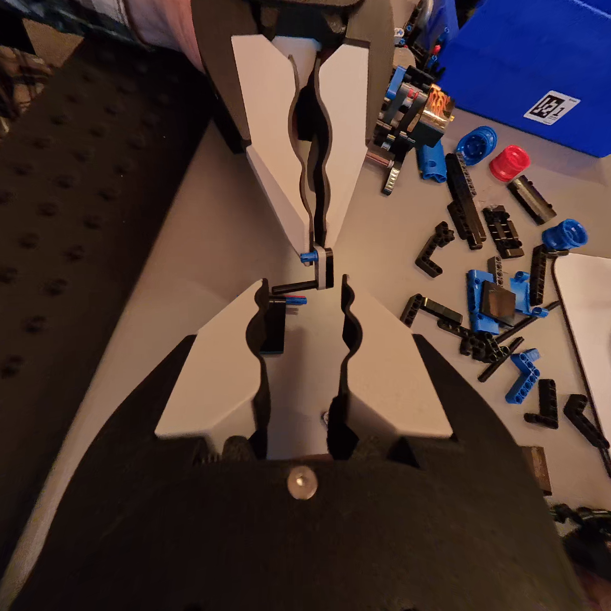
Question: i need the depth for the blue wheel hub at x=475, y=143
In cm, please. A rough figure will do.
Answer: 27 cm.

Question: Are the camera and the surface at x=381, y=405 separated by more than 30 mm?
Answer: Yes.

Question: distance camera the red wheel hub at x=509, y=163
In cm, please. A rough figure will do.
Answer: 27 cm.

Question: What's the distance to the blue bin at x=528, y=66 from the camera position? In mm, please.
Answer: 255 mm.

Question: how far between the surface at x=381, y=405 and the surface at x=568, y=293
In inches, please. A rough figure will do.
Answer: 12 in.

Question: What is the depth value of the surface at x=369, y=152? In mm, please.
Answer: 237 mm.

